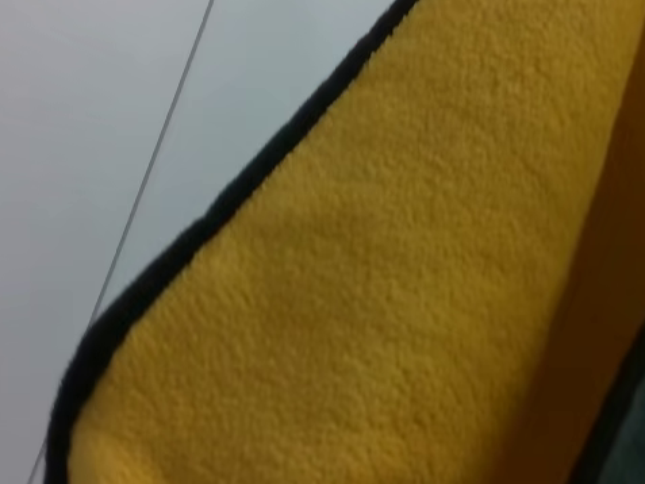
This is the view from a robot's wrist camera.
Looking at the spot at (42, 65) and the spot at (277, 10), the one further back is the spot at (277, 10).
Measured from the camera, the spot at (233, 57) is 60.2 cm away.
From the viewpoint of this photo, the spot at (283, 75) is 63.5 cm away.
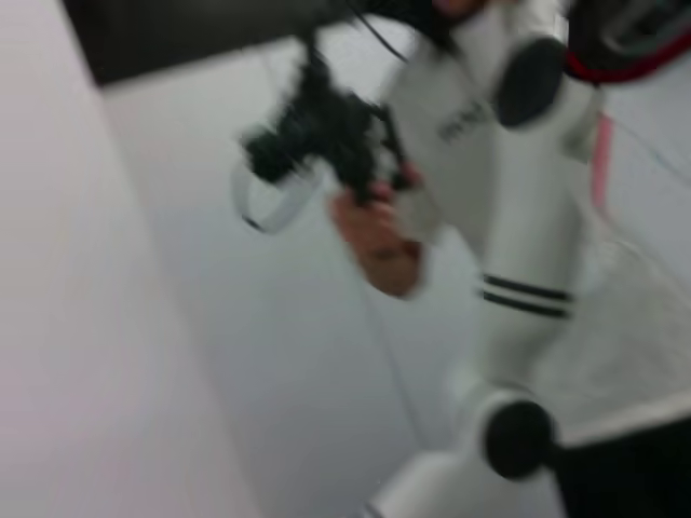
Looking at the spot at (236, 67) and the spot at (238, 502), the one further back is the spot at (236, 67).
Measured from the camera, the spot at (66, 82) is 77.5 cm away.
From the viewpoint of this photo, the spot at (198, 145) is 132.3 cm away.
